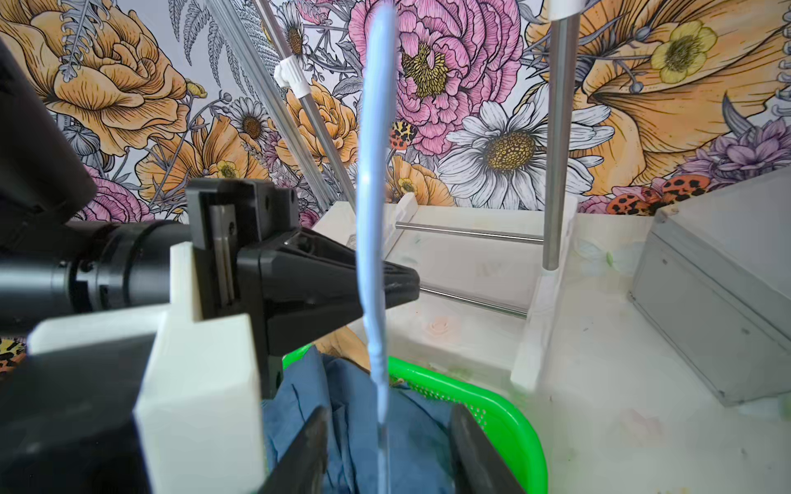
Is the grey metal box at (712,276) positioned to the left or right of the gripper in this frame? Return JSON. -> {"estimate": "right"}
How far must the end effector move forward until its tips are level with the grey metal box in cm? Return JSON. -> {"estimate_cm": 19.0}
